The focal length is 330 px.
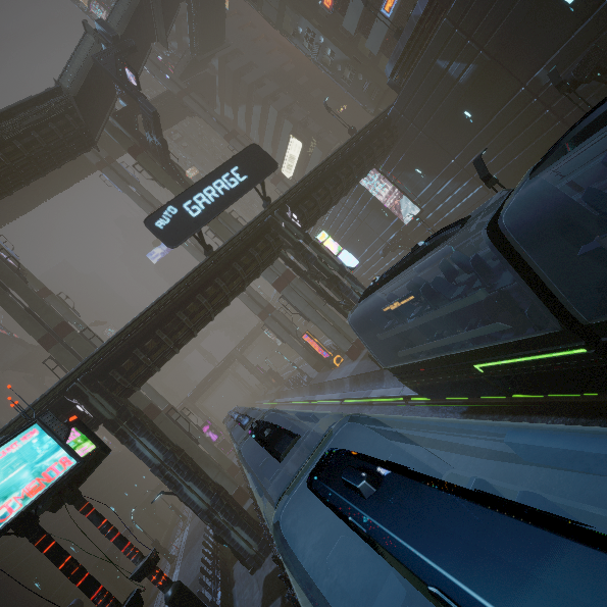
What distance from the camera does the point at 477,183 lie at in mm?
23952

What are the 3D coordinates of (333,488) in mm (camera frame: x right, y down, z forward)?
(281, 1734, 3087)

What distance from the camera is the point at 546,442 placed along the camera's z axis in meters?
2.52

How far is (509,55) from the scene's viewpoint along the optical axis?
707 inches

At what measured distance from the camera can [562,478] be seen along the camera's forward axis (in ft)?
26.7

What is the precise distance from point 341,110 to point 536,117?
125 ft

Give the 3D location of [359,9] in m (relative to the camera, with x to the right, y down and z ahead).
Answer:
(5.19, -27.07, 29.72)

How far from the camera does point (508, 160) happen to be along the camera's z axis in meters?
21.5

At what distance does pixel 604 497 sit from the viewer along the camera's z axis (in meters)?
7.12

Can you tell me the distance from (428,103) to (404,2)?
13.0 meters

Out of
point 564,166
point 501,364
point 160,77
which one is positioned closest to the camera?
point 501,364

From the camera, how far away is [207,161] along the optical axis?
7569cm

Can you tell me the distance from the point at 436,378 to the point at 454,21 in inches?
794

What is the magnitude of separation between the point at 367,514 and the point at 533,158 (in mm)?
25388

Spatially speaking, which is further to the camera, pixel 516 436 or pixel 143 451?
pixel 143 451

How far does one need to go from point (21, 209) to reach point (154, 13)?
93.3 feet

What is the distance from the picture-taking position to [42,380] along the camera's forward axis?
225ft

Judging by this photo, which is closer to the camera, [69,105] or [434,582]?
[434,582]

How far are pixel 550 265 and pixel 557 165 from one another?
19.1 meters

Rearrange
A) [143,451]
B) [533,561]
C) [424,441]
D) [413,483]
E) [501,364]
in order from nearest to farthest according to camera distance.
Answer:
[533,561] → [413,483] → [501,364] → [424,441] → [143,451]

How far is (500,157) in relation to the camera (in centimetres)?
2171

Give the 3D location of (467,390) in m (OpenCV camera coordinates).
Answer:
(5.68, 2.99, 11.28)

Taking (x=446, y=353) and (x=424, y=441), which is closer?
(x=446, y=353)
